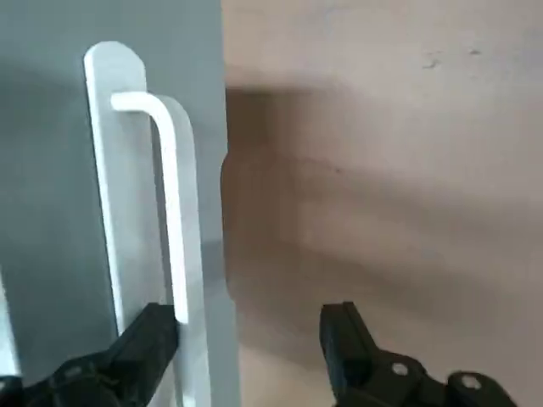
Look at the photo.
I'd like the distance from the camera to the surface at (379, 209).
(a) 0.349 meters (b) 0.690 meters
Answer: (a)
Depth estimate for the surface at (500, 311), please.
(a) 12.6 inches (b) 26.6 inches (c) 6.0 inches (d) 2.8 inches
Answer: (a)
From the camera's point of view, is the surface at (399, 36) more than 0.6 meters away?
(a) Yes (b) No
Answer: (b)
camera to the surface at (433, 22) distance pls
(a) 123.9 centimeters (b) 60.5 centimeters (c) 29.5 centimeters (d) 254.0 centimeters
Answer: (c)
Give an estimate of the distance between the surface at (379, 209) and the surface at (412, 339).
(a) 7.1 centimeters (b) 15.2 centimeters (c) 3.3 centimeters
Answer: (b)
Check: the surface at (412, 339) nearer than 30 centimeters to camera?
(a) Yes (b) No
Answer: (b)
